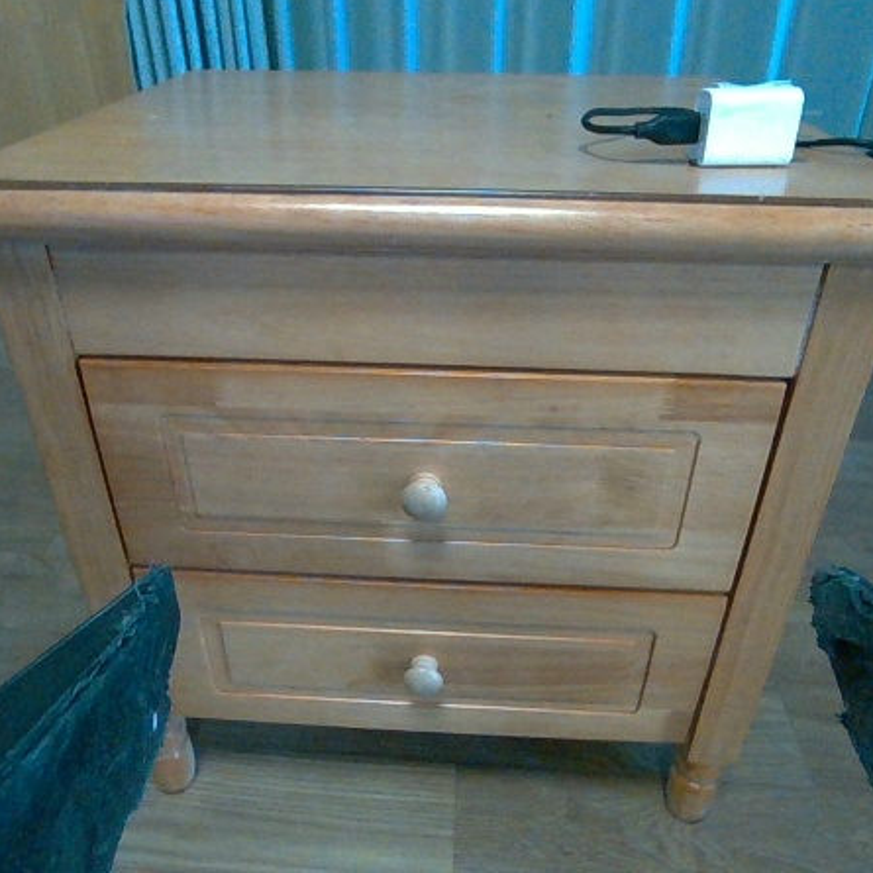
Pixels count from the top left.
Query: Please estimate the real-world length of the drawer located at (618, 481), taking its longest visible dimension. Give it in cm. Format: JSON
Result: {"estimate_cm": 37.0}
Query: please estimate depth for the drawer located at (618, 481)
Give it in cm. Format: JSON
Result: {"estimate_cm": 43.2}
